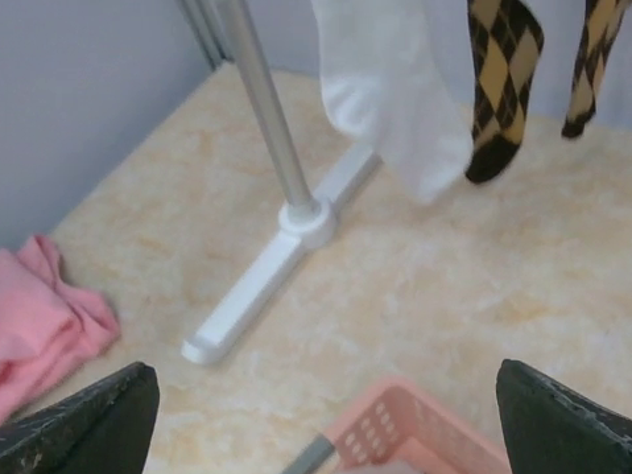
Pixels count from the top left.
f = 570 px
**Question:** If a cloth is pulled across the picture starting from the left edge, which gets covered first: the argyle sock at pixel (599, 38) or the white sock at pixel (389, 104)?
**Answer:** the white sock

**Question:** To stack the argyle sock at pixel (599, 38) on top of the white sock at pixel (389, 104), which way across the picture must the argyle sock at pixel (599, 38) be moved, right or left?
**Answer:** left

